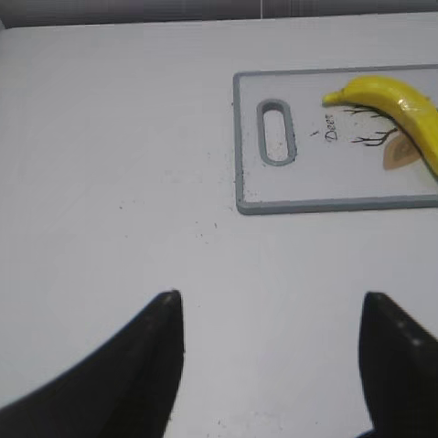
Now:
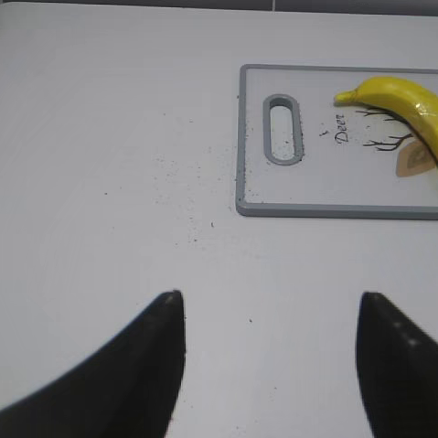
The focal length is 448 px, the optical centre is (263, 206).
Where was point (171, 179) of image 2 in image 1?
[175, 185]
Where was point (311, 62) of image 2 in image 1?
[299, 66]
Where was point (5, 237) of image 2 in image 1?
[28, 248]
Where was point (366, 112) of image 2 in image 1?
[353, 111]
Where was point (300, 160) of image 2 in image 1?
[293, 160]
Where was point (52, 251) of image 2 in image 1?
[71, 258]
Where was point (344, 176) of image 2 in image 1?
[335, 172]
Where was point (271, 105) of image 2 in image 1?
[263, 110]
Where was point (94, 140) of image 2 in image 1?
[101, 153]
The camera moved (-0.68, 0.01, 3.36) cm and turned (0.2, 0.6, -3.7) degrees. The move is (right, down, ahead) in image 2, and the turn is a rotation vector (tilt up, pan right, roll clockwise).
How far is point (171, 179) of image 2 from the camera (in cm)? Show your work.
Match in image 1: (175, 185)
Lens distortion: small
Corrected for the turn = (175, 185) rotated by (-0.2, -0.6, 3.7) degrees = (172, 181)
Disparity in y = 181 − 179 = 2 px, too small to triangulate
Depth by eye ≈ 43.7 cm
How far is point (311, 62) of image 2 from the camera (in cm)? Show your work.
Match in image 1: (299, 66)
Lens distortion: small
Corrected for the turn = (299, 66) rotated by (-0.2, -0.6, 3.7) degrees = (303, 70)
Disparity in x = 303 − 311 = -8 px, too small to triangulate
Depth by eye ≈ 56.8 cm
